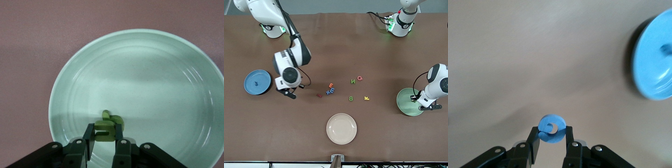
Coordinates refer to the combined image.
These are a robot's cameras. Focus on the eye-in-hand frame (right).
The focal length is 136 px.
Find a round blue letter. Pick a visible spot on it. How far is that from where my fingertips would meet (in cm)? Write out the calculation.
Where the fingertips would meet: at (551, 133), depth: about 16.4 cm
Round blue letter: at (551, 128), depth: about 14.9 cm
Ahead = object depth - fingertip depth = 14.9 - 16.4 = -1.5 cm
Right of the fingertips: about 0.1 cm
Down from the fingertips: about -1.2 cm
Straight-line distance = sqrt(ahead^2 + right^2 + down^2) = sqrt((-1.5)^2 + 0.1^2 + (-1.2)^2) = 1.9 cm
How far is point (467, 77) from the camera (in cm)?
20.9
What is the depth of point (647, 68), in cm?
31.1
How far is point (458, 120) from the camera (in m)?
0.22
